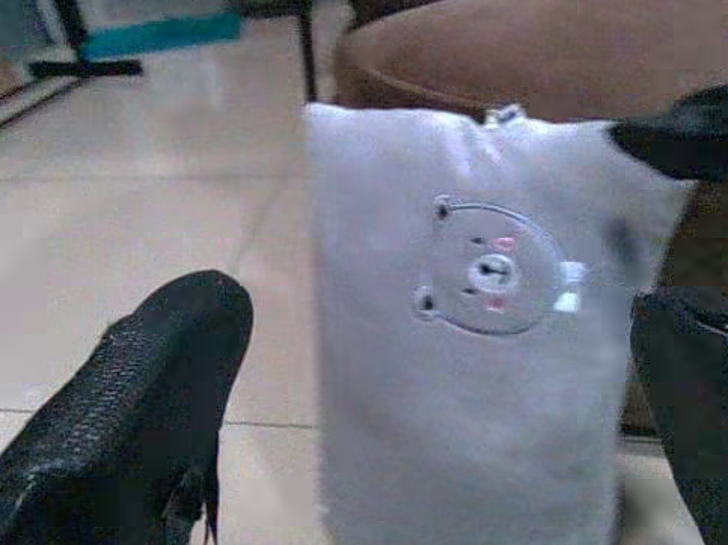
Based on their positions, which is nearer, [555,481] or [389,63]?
[555,481]

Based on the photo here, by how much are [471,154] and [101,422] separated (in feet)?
1.04

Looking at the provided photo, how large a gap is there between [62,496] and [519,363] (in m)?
0.30

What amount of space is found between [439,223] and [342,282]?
86 mm

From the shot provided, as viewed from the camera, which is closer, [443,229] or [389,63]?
[443,229]

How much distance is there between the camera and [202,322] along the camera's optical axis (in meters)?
0.08

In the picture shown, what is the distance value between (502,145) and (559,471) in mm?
195

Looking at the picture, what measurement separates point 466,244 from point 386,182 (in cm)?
7.2

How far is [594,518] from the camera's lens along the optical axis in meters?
0.39

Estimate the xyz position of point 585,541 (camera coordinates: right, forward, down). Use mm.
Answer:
(144, 394, 175)

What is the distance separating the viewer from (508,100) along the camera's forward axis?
1.380ft

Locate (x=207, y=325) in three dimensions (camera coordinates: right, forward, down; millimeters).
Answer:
(-20, 81, 7)

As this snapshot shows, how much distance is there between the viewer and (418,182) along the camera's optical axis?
37.0 centimetres

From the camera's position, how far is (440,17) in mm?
512

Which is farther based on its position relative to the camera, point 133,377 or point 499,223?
point 499,223

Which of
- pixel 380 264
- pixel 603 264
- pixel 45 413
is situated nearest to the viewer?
pixel 45 413

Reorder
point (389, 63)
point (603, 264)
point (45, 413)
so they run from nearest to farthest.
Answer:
point (45, 413) → point (603, 264) → point (389, 63)

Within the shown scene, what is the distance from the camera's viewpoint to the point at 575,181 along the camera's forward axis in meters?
0.32

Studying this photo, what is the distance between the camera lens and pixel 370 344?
1.298ft

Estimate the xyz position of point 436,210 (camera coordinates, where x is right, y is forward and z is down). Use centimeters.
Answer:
(4.3, 35.9, -3.7)

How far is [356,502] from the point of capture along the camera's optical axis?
0.46m

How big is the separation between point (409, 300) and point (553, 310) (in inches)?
3.41

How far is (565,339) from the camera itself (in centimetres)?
32.6
